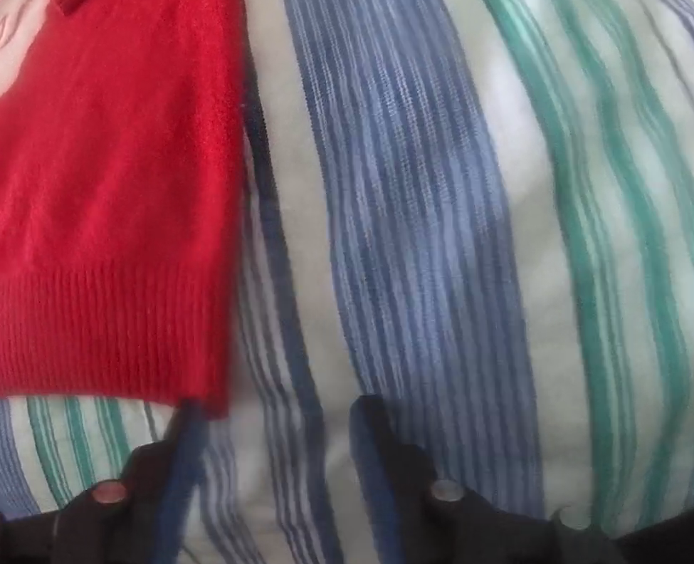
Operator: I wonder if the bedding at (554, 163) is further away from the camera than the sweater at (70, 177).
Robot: nope
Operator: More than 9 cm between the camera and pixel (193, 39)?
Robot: yep
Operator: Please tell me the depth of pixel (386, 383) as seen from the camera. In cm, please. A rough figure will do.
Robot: 11 cm
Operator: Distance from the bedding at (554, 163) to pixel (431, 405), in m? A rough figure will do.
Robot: 0.07 m
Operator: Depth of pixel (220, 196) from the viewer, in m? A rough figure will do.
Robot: 0.13 m
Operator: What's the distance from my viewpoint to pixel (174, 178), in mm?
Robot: 132 mm
